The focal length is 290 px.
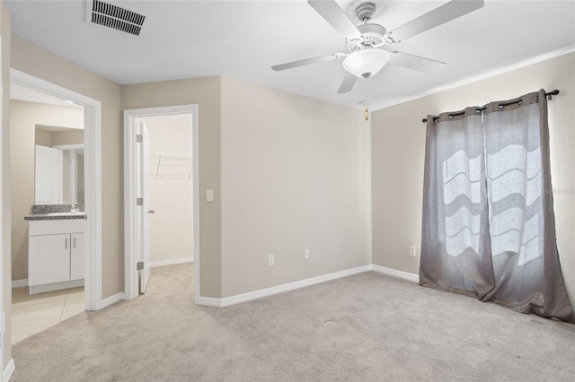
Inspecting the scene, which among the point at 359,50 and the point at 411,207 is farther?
the point at 411,207

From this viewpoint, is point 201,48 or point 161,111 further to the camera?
point 161,111

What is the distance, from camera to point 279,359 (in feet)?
6.69

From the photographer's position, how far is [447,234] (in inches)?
135

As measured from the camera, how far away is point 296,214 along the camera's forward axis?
143 inches

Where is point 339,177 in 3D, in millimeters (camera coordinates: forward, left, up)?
(4074, -715, 180)

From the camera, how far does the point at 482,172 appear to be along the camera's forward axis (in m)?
3.12

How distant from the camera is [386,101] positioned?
3.99 metres

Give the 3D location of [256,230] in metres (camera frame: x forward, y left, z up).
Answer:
(3.30, 0.35, -0.45)

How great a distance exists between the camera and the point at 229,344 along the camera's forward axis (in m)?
2.24

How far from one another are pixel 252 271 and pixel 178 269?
5.91 ft

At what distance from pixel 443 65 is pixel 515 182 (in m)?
1.63

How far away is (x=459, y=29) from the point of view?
2234mm

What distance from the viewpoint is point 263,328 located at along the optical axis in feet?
8.20

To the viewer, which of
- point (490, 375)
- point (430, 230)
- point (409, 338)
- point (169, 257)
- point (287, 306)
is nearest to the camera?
point (490, 375)

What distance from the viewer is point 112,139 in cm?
314

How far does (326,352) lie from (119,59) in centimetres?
300

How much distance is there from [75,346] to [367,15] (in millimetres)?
3181

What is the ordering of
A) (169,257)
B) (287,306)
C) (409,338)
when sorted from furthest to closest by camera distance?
(169,257) → (287,306) → (409,338)

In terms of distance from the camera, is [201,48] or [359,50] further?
[201,48]

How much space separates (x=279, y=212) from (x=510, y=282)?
8.08 ft

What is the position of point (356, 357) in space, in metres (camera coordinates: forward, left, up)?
(2.05, -0.48, -1.16)

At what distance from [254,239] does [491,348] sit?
2.26 metres
